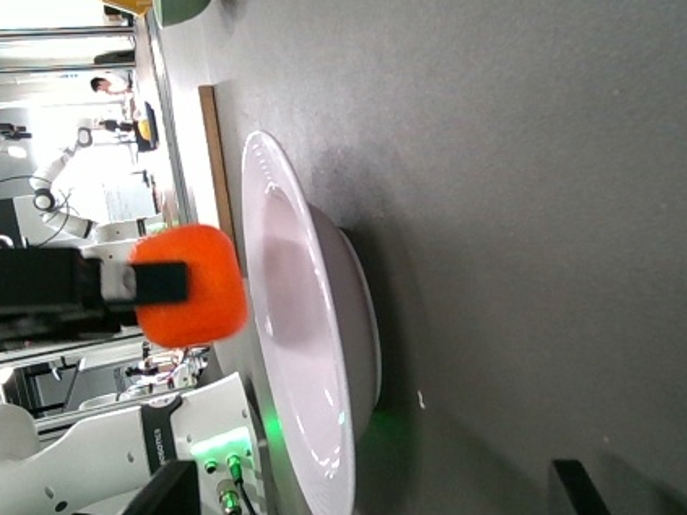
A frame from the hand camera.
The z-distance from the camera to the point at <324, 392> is 15 inches.
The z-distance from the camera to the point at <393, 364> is 11 inches.
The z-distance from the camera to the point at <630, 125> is 5 inches.
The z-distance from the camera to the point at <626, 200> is 5 inches.
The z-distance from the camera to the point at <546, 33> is 6 inches.
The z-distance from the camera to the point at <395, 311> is 11 inches.
